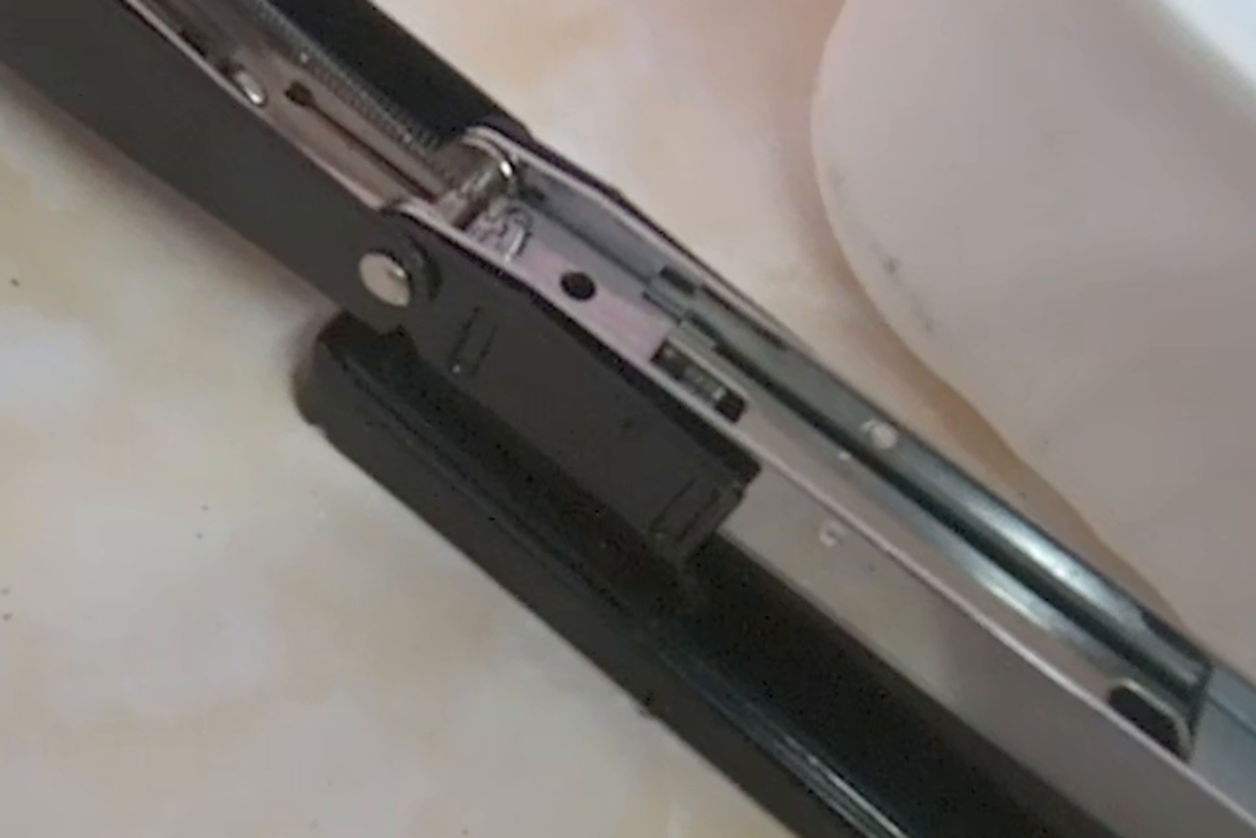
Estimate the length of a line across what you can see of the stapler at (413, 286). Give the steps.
Actual size: about 3.8 cm
Opposite edges: (311, 419), (530, 134)
Size in the image = sqrt((530 - 311)^2 + (419 - 134)^2) = 359 px
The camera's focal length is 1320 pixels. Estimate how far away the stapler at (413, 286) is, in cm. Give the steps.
Distance = focal length * actual size / size in the image = 1320 * 3.8 / 359 = 14.0 cm
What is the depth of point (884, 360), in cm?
18.3
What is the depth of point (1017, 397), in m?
0.169
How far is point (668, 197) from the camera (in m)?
0.184
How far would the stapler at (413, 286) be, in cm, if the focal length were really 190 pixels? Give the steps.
Distance = focal length * actual size / size in the image = 190 * 3.8 / 359 = 2.0 cm
